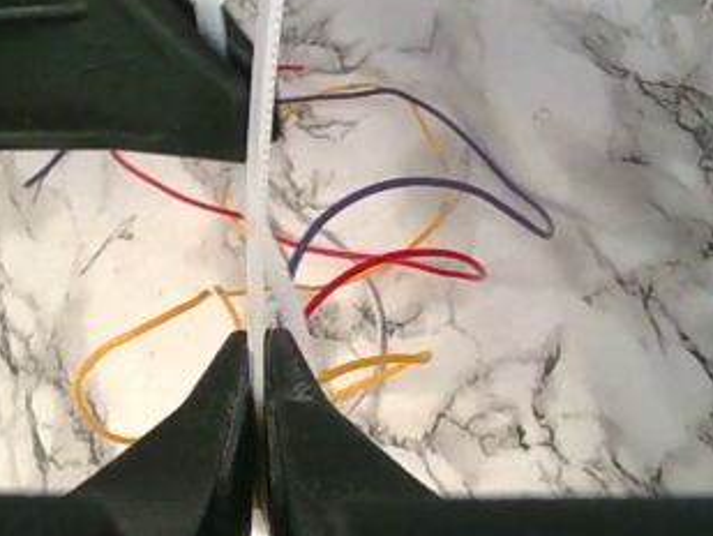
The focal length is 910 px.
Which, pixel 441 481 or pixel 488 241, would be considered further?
pixel 488 241

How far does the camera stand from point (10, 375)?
0.32 m

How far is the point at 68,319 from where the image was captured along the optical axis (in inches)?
12.47

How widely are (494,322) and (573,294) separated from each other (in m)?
0.02

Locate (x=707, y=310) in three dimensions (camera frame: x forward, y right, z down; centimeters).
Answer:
(23.3, 8.7, 1.0)

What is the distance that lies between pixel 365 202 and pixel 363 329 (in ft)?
0.14

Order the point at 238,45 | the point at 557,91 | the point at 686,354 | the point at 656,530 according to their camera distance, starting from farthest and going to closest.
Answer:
the point at 557,91 > the point at 686,354 > the point at 238,45 > the point at 656,530

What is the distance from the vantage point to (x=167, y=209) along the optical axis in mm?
322

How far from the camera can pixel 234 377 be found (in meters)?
0.12

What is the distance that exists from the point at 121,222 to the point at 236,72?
20.4 cm

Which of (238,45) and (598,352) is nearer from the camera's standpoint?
(238,45)

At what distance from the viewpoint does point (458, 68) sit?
0.978ft

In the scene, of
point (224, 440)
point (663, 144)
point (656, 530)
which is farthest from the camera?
point (663, 144)

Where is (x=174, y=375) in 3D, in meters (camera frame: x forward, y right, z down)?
(0.288, -0.059, 0.034)

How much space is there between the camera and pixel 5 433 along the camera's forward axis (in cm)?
30.5

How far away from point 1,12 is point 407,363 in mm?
151

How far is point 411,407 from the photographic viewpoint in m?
0.25

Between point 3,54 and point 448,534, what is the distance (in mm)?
147

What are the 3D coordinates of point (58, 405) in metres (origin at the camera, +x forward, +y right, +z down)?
(0.301, -0.101, 0.047)

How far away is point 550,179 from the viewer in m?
0.27

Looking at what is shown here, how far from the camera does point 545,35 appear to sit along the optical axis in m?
0.29

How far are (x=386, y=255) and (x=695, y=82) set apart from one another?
10.0cm

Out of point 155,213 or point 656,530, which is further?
point 155,213
